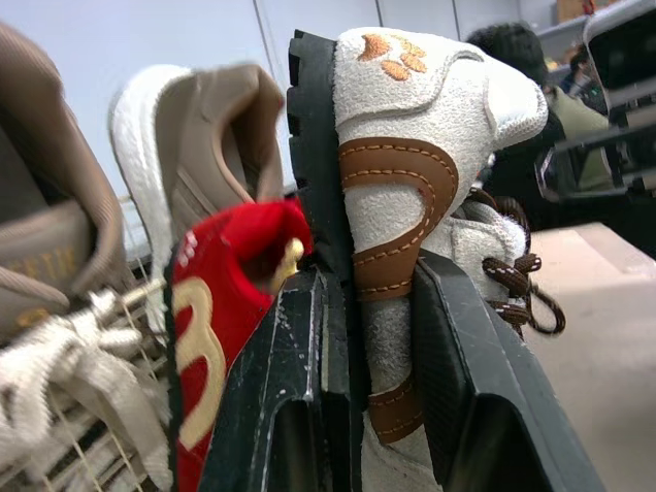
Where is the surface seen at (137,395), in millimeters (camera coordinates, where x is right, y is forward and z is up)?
(-70, 151, -55)

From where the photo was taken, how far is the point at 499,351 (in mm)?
63

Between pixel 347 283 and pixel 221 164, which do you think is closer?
pixel 347 283

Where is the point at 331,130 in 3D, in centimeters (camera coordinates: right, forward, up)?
(0.1, 9.0, 2.6)

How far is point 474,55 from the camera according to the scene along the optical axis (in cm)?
9.7

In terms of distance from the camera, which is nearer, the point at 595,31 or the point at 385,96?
the point at 385,96

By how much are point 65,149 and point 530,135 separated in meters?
0.164

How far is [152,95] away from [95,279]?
0.153 m

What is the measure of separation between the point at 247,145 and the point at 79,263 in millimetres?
154

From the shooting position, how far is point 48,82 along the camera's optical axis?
145mm

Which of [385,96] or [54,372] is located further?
[54,372]

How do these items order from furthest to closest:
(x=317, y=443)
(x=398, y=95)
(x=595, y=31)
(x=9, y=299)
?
1. (x=595, y=31)
2. (x=9, y=299)
3. (x=398, y=95)
4. (x=317, y=443)

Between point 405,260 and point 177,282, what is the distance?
11.4cm

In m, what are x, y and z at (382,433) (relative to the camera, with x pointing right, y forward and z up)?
(0.012, 0.089, -0.041)

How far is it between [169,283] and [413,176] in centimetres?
12.6

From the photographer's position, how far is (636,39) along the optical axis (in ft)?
0.705

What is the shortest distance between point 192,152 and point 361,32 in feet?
0.540

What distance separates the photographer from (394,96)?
3.40 inches

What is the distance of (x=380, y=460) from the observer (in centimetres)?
9.1

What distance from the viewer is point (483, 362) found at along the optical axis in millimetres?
61

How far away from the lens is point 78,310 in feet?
0.493

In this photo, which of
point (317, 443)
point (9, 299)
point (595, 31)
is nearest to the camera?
point (317, 443)

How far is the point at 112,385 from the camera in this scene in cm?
14.6
